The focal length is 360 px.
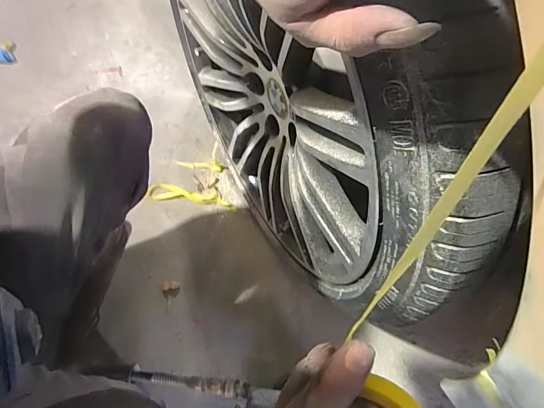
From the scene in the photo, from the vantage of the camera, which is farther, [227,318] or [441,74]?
[227,318]

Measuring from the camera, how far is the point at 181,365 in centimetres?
61.6

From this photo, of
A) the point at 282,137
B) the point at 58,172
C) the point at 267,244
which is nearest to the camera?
the point at 58,172

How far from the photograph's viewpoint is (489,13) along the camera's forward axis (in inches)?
7.63

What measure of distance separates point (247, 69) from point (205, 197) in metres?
0.343

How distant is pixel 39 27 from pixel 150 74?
0.489 metres

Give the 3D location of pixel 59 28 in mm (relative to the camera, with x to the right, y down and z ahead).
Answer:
(-680, -561, 1164)

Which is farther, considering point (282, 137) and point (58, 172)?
point (282, 137)

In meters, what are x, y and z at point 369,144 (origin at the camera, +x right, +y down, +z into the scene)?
(0.073, -0.045, 0.275)

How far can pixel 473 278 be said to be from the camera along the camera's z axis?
29.0cm

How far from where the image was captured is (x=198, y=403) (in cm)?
58.5

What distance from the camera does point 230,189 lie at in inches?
31.65

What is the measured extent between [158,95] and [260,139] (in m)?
0.515

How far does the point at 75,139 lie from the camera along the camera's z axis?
1.355ft

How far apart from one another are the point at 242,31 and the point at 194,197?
16.42 inches

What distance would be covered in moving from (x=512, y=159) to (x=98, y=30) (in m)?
1.247

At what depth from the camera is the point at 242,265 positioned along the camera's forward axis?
2.320 ft

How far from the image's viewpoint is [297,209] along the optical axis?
1.648 feet

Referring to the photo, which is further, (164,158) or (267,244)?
(164,158)

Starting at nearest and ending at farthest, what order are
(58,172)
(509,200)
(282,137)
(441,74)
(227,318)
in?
(441,74) → (509,200) → (58,172) → (282,137) → (227,318)

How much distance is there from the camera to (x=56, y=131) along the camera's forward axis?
16.38 inches

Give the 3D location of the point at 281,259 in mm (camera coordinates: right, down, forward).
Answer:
(18, 108, 706)

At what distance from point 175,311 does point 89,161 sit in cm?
34.8
